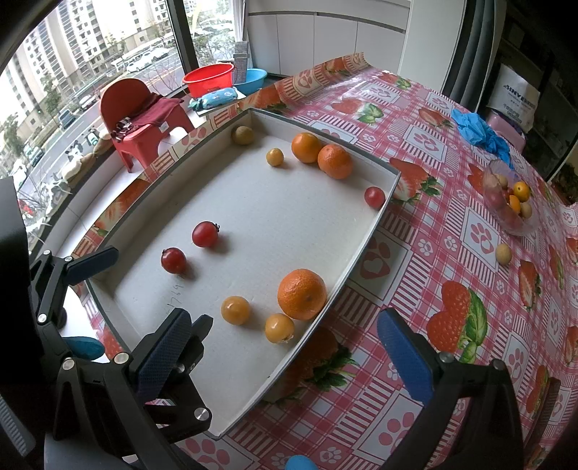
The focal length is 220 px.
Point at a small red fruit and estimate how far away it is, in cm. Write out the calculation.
Position in the image: (205, 234)
Edges: (203, 247), (207, 221)
Size in pixels = √((207 - 203)² + (247 - 221)²) = 26 px
Actual size ≈ 2.3 cm
Distance = focal length × actual size / size in pixels = 220 × 2.3 / 26 = 19.5 cm
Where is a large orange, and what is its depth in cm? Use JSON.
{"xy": [306, 145], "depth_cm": 22.3}
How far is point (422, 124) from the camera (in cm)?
30.0
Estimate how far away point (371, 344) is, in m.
0.164
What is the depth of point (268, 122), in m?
0.256
